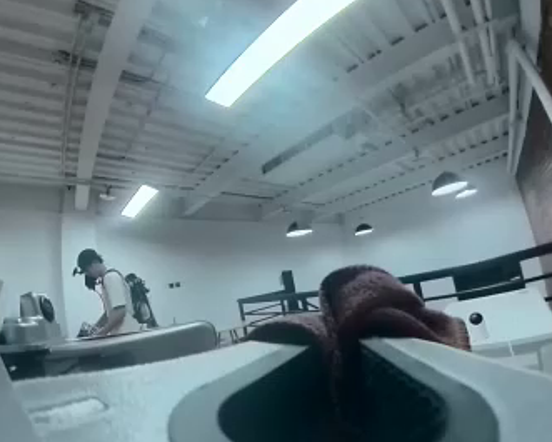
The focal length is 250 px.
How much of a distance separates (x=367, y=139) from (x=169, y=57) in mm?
2341

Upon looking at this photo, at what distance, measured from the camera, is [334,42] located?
1851 mm

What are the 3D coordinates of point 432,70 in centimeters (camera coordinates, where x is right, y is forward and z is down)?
(161.6, 209.8, -164.7)

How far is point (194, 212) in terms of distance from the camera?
5.202 meters

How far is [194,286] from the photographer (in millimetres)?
4879

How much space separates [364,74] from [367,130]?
2.848ft

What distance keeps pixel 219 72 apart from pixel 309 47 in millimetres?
838

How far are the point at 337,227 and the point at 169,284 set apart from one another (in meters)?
4.605

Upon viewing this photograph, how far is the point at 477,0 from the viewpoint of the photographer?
908 millimetres

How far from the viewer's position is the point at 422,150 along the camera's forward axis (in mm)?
3348

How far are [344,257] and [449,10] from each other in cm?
642.5

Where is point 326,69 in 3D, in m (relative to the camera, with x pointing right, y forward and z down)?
(0.426, 2.174, -1.473)

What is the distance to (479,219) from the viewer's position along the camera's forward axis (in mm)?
4583

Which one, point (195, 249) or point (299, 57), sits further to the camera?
point (195, 249)

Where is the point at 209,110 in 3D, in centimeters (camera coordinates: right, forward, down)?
(-75.7, 264.5, -116.9)

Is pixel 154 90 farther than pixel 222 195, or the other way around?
pixel 222 195

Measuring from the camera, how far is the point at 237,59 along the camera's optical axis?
131.5 cm

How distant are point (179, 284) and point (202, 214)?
1450 mm

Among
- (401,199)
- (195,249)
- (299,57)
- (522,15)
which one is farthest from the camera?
(401,199)

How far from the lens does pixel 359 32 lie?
173.4 centimetres

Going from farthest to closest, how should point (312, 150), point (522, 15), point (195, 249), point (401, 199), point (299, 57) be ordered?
point (401, 199) → point (195, 249) → point (312, 150) → point (299, 57) → point (522, 15)

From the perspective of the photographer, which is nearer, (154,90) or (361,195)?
(154,90)

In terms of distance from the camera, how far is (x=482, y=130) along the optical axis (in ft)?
11.172
